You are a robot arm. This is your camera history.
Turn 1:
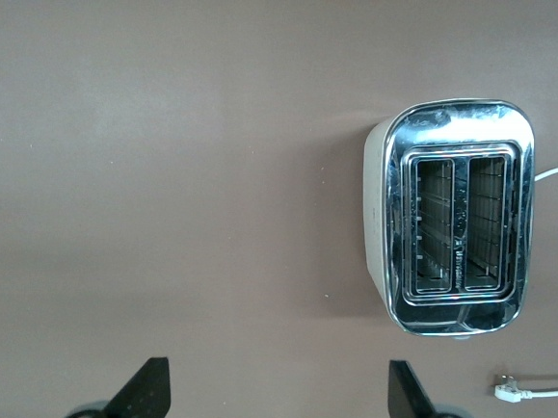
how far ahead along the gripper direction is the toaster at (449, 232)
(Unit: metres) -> Approx. 0.225 meters.
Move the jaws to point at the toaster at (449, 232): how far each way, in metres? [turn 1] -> Right 0.160 meters, up 0.034 meters.
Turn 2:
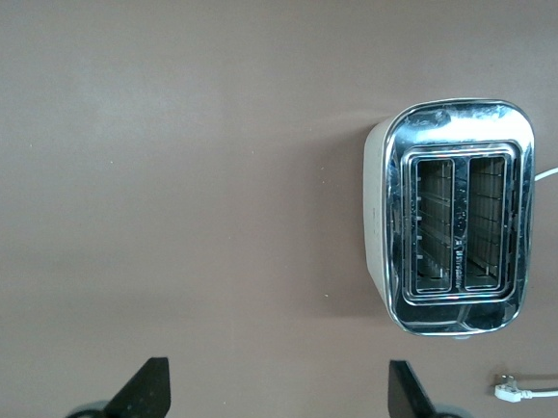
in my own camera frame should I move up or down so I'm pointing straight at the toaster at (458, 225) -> Up.
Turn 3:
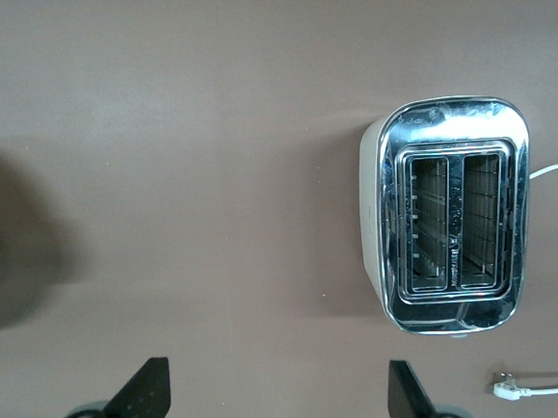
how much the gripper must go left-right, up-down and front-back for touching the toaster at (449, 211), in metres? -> Right 0.157 meters, up 0.056 meters, forward 0.220 meters.
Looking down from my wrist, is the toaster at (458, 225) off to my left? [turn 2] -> Nope.
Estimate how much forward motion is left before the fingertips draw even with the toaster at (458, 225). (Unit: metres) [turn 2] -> Approx. 0.220 meters.
